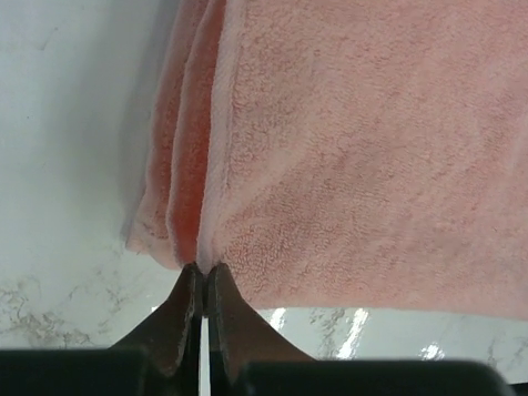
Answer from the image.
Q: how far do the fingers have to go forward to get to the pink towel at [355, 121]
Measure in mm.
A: 64
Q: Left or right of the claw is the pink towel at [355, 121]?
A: right
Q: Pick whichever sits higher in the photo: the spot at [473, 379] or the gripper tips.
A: the gripper tips
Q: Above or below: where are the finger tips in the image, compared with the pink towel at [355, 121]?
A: below
